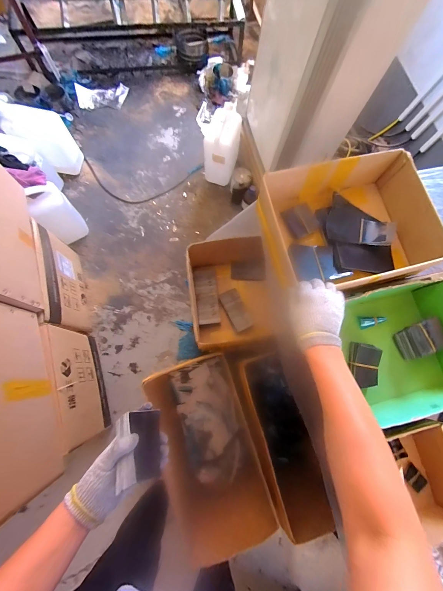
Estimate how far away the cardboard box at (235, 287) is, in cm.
89.2
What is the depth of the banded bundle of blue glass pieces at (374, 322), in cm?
58.0
